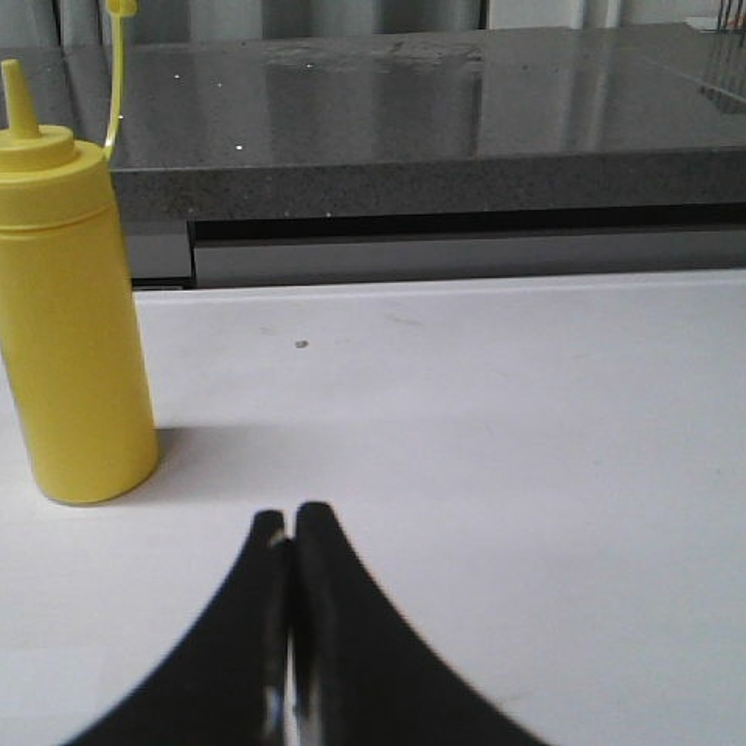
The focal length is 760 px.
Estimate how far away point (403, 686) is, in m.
0.07
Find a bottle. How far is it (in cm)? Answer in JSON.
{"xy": [36, 190], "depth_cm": 29.8}
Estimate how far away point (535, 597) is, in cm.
31.7
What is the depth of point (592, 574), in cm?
32.7
